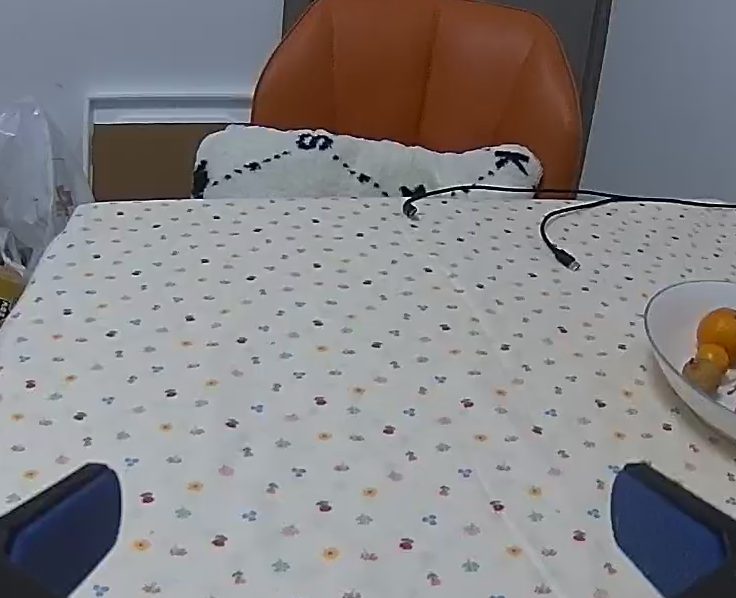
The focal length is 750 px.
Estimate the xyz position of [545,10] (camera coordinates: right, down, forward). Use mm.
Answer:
(481, -783, 1883)

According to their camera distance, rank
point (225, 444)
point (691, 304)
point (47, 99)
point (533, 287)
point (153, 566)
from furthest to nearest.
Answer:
point (47, 99) → point (533, 287) → point (691, 304) → point (225, 444) → point (153, 566)

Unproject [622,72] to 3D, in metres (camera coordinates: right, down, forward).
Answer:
(0.684, -0.609, 1.863)

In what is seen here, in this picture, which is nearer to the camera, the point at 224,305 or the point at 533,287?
the point at 224,305

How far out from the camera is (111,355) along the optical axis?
46.1cm

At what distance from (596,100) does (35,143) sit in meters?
1.496

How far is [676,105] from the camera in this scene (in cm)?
164.3

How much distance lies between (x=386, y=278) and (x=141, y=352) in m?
0.205

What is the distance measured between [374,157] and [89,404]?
67.6 centimetres

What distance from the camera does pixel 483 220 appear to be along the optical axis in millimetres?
710

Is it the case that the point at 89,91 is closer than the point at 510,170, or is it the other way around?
the point at 510,170

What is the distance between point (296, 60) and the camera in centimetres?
105.1

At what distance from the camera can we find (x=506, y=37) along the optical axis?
105.3 cm

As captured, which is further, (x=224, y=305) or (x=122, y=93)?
(x=122, y=93)

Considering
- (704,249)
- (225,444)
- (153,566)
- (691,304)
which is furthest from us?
(704,249)

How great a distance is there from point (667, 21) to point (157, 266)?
153.7 cm

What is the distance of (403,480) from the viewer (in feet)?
1.278

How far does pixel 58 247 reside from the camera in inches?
23.00

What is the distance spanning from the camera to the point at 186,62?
1.783 m

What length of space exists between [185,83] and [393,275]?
141.6 cm

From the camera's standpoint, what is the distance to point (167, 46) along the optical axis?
1.753 m

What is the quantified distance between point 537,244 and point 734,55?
1.083 metres

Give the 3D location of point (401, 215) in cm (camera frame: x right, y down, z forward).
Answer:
(3.1, -7.8, 69.9)
